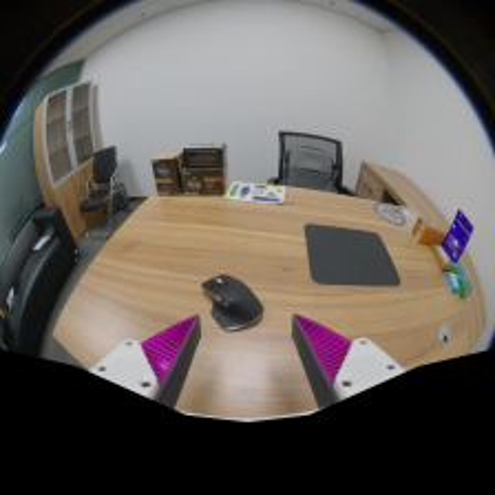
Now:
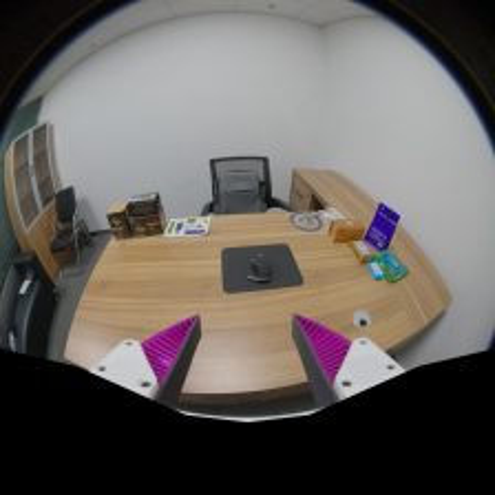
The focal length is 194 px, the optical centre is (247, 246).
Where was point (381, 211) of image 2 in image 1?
[458, 218]
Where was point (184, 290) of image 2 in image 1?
[253, 270]
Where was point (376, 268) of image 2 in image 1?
[454, 279]
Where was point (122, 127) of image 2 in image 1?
[178, 91]
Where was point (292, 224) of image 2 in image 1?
[377, 213]
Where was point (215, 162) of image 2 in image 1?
[285, 135]
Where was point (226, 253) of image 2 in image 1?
[310, 230]
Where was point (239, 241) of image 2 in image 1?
[324, 220]
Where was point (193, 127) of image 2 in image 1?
[258, 100]
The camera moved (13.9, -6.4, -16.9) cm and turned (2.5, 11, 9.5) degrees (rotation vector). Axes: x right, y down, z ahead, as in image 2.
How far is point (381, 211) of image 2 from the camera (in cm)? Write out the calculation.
Match in image 1: (458, 218)
Lens distortion: too large to triangulate
Depth by eye ≈ 68.2 cm
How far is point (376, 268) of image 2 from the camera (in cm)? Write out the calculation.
Match in image 1: (454, 279)
Lens distortion: too large to triangulate
Depth by eye ≈ 61.4 cm
